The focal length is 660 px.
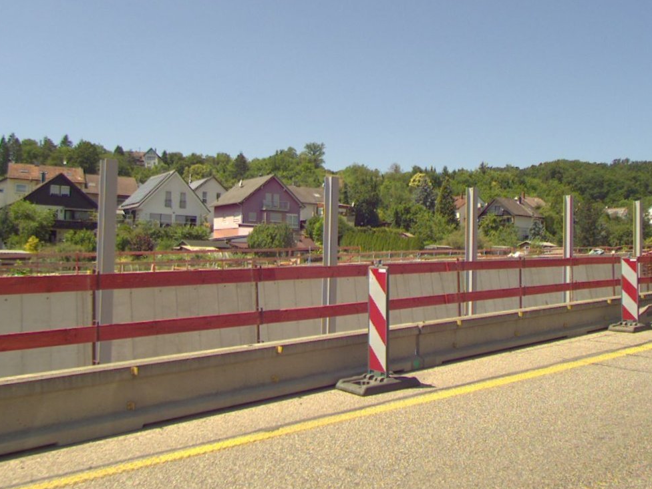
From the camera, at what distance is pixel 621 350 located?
9.01 m

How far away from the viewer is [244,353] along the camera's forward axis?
1470 inches

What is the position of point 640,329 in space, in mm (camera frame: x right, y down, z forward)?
(5215, 1344, 11202)

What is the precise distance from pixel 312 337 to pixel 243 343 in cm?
3005

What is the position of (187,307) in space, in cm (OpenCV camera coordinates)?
(-750, 328, 3563)

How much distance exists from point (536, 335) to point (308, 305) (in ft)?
12.0

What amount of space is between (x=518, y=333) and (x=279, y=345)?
30526 mm

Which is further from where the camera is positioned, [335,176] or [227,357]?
[227,357]

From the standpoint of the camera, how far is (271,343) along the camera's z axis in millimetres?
38748

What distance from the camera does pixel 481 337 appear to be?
8801mm

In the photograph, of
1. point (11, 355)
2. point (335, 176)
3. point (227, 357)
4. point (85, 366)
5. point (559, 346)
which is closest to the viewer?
point (559, 346)

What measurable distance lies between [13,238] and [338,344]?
1546 inches

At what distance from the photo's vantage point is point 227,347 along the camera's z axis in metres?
36.8

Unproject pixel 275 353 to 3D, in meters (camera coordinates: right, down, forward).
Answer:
(-2.98, 6.12, 38.76)

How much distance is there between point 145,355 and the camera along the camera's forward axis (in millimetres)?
33512

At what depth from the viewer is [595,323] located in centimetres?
1102

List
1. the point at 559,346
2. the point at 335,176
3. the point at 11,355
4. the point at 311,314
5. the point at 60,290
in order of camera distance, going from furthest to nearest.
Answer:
the point at 11,355, the point at 335,176, the point at 559,346, the point at 311,314, the point at 60,290

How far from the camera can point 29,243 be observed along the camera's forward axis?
60142 mm

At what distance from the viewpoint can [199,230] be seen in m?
77.1

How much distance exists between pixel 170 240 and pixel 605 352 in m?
64.6

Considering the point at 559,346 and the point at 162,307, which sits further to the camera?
the point at 162,307

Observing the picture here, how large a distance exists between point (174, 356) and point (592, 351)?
2847cm
